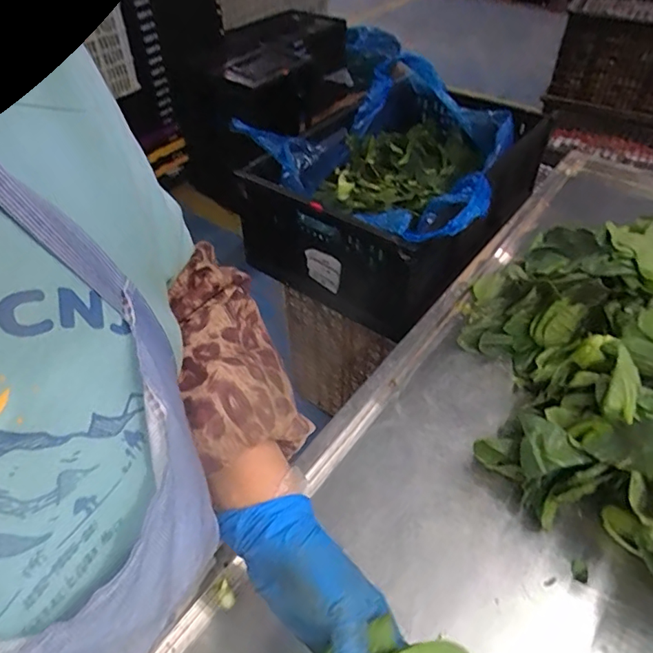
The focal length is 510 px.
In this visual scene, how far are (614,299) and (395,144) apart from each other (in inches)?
27.39

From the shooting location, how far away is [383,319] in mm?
915

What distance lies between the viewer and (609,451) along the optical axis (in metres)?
0.41

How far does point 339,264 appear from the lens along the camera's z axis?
918 mm

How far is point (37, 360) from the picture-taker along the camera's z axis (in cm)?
20.5

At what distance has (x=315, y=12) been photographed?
251.8cm

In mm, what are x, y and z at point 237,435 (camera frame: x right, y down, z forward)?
(-57, 70, 328)

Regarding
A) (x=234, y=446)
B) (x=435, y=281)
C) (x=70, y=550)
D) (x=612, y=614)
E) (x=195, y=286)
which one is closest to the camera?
(x=70, y=550)

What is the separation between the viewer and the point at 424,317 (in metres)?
0.62

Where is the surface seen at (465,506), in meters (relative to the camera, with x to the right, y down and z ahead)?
(0.130, 0.168, 0.480)

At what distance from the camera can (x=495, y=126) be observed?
3.363ft

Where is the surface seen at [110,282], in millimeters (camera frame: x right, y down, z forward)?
(-101, -21, 241)

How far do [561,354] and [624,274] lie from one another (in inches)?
4.13

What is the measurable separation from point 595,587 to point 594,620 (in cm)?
2.7

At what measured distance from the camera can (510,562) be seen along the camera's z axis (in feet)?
1.46

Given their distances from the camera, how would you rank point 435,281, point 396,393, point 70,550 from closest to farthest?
1. point 70,550
2. point 396,393
3. point 435,281

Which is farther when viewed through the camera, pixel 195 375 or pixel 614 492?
pixel 614 492

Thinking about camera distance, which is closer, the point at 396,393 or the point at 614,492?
the point at 614,492

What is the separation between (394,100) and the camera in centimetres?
119.5

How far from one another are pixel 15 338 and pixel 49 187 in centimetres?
6.6

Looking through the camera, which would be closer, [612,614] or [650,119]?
[612,614]

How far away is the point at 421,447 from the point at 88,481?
362 mm

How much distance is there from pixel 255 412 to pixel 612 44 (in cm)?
156.0
